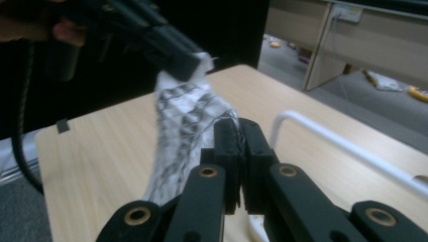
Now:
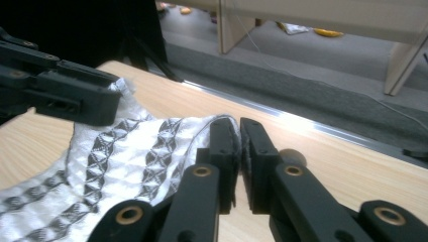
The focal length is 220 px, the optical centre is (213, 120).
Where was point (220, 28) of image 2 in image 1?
[311, 67]
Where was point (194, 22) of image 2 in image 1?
[281, 56]
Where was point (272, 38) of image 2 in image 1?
[358, 89]
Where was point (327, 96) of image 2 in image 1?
hidden
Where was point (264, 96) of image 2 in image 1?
hidden
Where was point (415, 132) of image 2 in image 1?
out of view
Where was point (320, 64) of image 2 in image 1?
[412, 127]
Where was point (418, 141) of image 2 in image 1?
out of view
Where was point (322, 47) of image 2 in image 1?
[416, 111]
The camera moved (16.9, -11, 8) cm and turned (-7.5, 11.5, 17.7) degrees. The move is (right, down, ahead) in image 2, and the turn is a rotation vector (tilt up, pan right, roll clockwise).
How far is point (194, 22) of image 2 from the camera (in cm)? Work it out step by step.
In image 1: (281, 56)
Lens distortion: small
With the camera's turn undone = (281, 56) rotated by (7.5, -11.5, -17.7) degrees = (211, 15)
Disparity in x = 211 - 194 = 17 px
Pixels from centre = 211 - 213 = -2 px
Depth = (focal length * move right - pixels from centre * move ahead) / disparity = (220 * 16.9 - (-2) * 8) / 17 = (3718 - (-16)) / 17 = 3734 / 17 = 219.6 cm
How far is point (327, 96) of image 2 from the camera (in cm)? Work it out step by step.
In image 1: hidden, so can't triangulate
Estimated depth: about 137.8 cm
